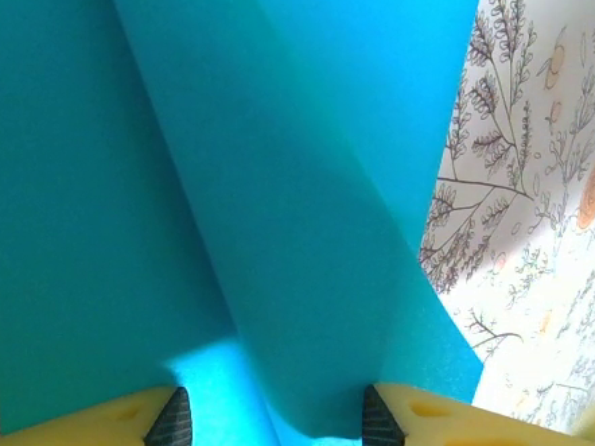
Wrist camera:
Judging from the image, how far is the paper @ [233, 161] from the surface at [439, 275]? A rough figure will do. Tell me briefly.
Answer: My estimate is 100 millimeters.
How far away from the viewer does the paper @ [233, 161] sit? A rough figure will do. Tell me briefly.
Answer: Looks like 73 millimeters.
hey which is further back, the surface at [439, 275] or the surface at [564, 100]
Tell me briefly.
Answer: The surface at [564, 100], it's more distant.
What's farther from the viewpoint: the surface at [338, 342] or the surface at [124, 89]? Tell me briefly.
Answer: The more distant is the surface at [338, 342].
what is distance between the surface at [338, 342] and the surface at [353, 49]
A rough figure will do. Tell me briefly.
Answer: My estimate is 51 millimeters.
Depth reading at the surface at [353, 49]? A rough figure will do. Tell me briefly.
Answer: Roughly 92 millimeters from the viewpoint.
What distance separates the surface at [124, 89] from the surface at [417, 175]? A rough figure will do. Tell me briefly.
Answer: Approximately 75 millimeters.
